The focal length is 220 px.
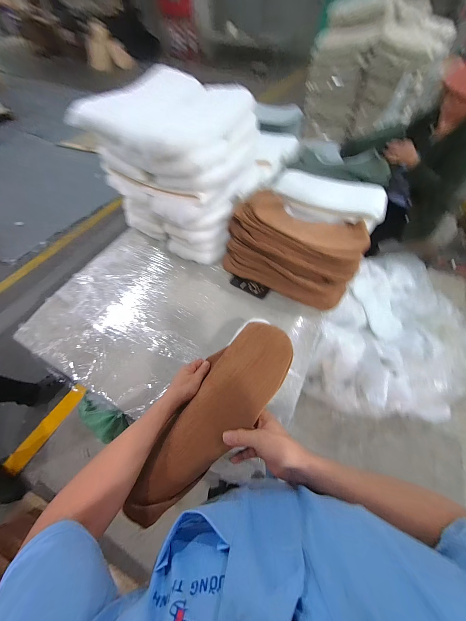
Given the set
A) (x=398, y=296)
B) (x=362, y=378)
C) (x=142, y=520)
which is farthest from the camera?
(x=398, y=296)

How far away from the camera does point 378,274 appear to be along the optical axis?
4.799 ft

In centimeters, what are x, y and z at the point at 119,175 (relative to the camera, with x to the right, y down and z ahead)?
(-42.3, -50.5, 82.5)

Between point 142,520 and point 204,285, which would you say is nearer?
point 142,520

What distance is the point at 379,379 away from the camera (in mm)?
1099

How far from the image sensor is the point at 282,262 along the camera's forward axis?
80.7 cm

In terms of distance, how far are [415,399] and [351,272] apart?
3.167 feet

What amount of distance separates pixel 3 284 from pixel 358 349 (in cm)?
291.3

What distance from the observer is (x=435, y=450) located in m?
1.192

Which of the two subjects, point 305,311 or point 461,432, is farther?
point 461,432

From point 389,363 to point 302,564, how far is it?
1.197 m

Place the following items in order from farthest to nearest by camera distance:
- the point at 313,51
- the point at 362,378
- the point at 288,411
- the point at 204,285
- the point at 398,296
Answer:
the point at 313,51, the point at 398,296, the point at 362,378, the point at 204,285, the point at 288,411

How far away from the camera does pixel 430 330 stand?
132.1 centimetres

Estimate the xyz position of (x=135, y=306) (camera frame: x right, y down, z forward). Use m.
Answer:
(-0.384, -0.014, 0.875)

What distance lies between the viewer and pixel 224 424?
0.396 m

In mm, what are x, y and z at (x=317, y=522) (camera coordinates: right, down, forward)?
(96, 239, 250)

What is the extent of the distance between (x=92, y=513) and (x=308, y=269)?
79.8 cm

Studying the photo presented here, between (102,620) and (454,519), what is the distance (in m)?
0.408

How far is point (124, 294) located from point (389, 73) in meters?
2.374

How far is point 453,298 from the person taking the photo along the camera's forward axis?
1.876 m

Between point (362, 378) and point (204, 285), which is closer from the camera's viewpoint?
point (204, 285)

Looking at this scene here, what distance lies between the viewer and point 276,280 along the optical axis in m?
0.858

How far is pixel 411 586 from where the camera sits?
0.581 ft
